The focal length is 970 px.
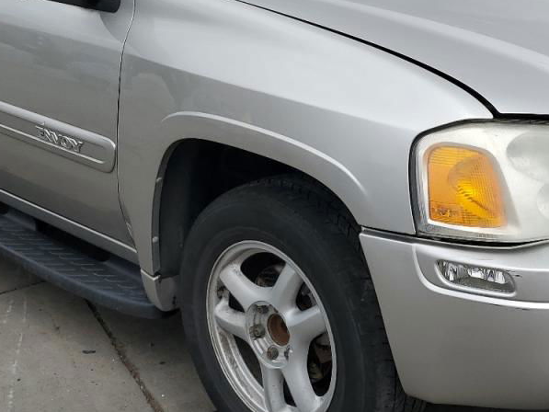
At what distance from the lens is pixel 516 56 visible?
2.22 m

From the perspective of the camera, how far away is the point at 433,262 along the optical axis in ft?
6.77

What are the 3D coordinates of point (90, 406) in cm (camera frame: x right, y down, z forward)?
(-56, 61, 305)

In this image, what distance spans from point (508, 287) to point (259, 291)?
2.47 ft

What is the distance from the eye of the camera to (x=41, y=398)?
3.10 meters

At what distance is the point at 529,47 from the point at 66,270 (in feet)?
5.62

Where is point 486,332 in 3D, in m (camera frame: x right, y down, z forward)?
(0.45, 0.27, 2.05)

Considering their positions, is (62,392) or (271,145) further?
(62,392)

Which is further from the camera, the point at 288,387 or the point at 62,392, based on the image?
the point at 62,392

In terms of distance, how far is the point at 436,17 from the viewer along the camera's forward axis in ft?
8.17

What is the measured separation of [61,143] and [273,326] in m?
0.97

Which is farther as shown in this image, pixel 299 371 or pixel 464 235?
pixel 299 371

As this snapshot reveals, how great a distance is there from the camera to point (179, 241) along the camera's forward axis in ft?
9.35

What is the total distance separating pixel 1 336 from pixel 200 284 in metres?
1.17

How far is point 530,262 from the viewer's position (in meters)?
2.01

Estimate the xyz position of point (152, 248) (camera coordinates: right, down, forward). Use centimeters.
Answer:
(-36, 12, 286)

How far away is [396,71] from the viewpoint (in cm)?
217

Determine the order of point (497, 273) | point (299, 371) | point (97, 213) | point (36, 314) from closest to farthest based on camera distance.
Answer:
point (497, 273) < point (299, 371) < point (97, 213) < point (36, 314)

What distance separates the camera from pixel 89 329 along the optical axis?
358cm

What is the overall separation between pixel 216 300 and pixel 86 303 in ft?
4.05

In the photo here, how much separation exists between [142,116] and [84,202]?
55cm

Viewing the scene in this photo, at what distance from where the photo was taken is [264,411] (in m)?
2.66

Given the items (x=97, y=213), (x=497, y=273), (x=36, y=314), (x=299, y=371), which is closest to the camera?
(x=497, y=273)
